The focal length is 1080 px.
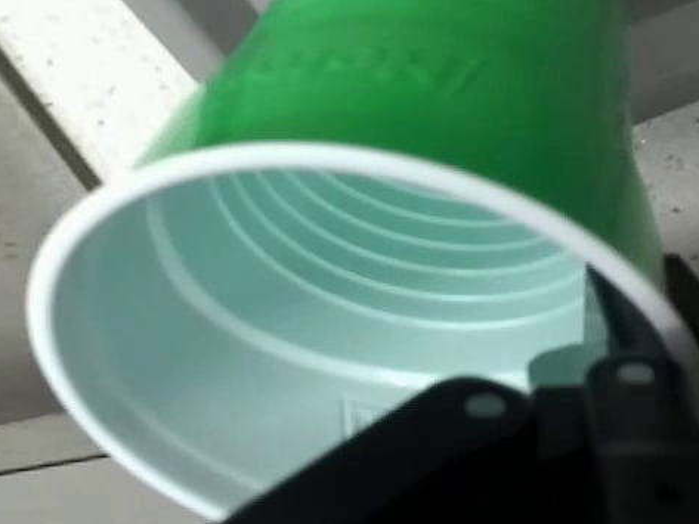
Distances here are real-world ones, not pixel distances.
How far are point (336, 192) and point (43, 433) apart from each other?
284 millimetres

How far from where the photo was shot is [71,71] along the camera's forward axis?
31.3 centimetres

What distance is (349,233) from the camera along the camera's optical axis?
8.09 inches

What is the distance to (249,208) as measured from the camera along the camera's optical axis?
19.5cm

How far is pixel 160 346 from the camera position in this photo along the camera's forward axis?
0.18m

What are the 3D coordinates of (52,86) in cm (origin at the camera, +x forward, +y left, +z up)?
(31.7, 8.5, 5.1)

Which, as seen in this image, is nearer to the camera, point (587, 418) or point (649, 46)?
point (587, 418)

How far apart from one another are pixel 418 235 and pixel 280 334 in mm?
33

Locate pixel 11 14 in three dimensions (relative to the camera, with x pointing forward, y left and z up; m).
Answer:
(0.300, 0.091, 0.068)

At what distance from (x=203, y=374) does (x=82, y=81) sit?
0.15 meters

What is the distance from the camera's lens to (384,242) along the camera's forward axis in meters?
0.21

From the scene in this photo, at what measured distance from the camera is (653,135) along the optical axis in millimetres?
312

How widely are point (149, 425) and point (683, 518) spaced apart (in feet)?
0.35

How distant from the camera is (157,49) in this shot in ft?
0.99

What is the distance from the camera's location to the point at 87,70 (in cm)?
31.1

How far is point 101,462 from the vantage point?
46.2 centimetres

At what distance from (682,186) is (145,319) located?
202mm

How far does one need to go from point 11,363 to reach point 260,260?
24.7cm

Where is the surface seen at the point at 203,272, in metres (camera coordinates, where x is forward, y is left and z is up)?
(0.188, 0.025, -0.002)
